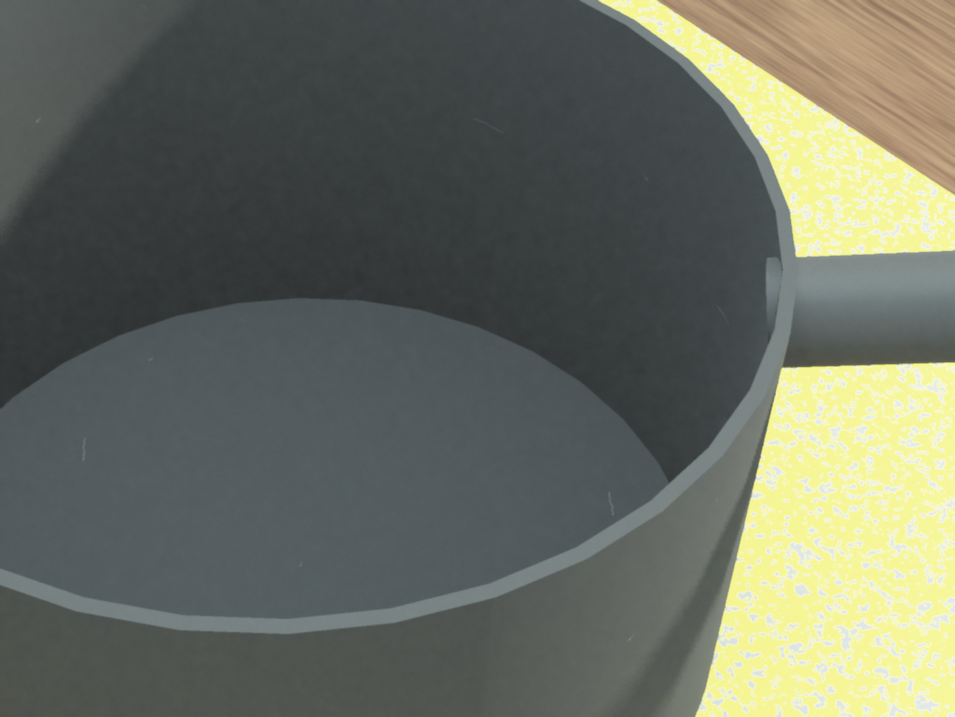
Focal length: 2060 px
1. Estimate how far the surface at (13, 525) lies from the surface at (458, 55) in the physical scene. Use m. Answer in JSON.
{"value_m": 0.153}
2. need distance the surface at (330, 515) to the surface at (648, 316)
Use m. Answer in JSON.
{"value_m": 0.090}
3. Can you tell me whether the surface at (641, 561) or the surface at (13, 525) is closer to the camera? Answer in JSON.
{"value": "surface at (641, 561)"}
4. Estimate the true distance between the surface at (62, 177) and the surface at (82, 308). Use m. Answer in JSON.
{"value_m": 0.042}
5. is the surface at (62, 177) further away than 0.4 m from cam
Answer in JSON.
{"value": true}
